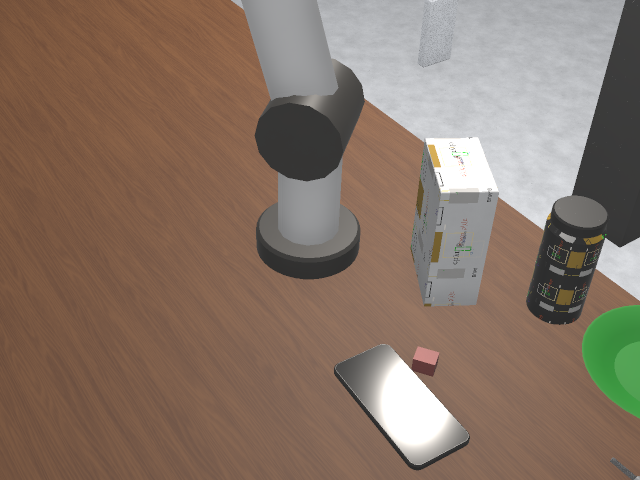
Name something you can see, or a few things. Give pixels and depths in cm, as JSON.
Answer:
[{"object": "box", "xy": [452, 220], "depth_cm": 93.3}, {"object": "jar", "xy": [567, 259], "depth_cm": 93.0}]

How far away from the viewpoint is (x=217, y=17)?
158.5 centimetres

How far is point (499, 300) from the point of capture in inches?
40.49

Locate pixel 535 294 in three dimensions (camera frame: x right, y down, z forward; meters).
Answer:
(0.249, 0.063, 0.988)

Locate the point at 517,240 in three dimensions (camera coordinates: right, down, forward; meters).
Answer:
(0.257, 0.001, 1.116)

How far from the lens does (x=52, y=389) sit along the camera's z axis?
0.904m

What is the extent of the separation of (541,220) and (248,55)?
122.9 centimetres

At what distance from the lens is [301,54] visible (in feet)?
2.910

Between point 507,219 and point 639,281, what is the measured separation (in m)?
1.236

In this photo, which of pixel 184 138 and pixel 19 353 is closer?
pixel 19 353

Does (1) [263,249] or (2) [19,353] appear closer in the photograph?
(2) [19,353]

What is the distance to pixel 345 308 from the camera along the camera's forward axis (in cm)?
101.0

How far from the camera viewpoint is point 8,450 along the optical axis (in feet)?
2.768

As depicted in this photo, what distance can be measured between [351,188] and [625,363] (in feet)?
1.426

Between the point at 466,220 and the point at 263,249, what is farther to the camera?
the point at 263,249

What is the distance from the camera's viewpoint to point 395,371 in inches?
36.48

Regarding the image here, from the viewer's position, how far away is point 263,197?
46.07 inches

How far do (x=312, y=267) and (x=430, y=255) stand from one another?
5.80 inches
